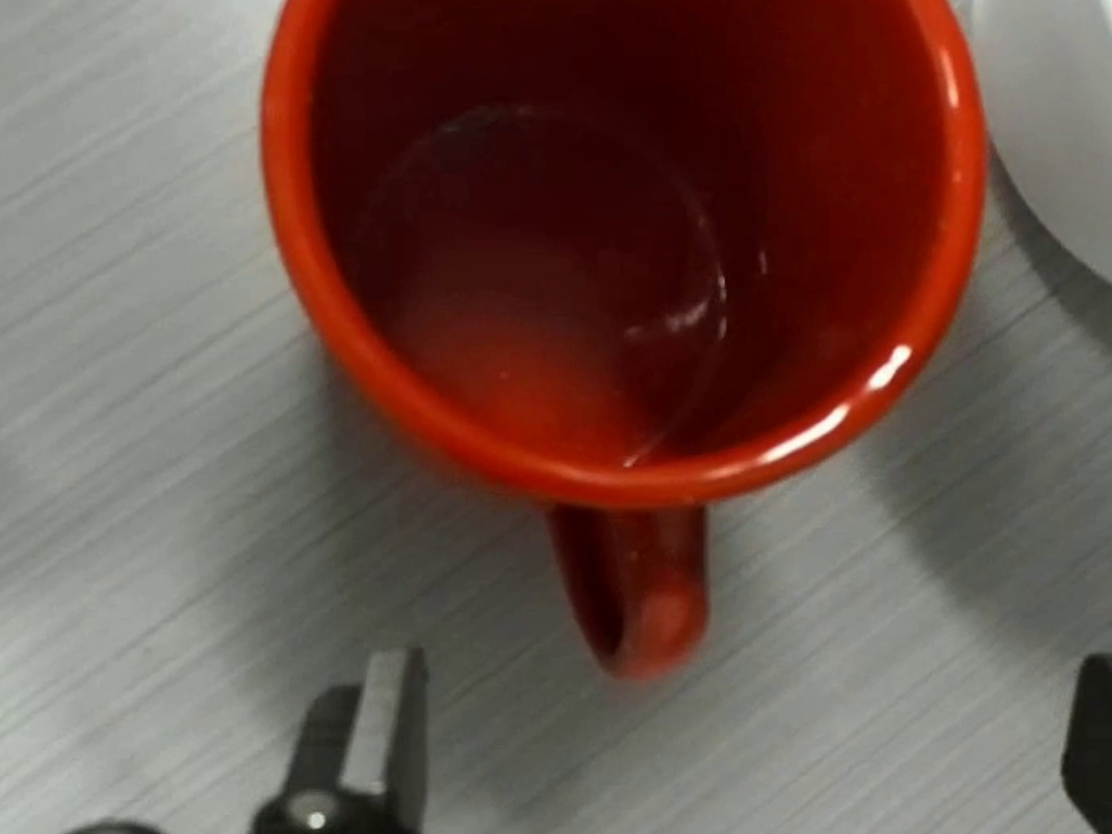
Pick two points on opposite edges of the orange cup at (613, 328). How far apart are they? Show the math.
True size ≈ 7.5 cm
Endpoints: (317, 328), (944, 328)
Size in pixels = 944 - 317 = 627 px
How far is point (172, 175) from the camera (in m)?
0.21
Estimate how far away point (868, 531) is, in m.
0.23
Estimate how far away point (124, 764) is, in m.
0.21
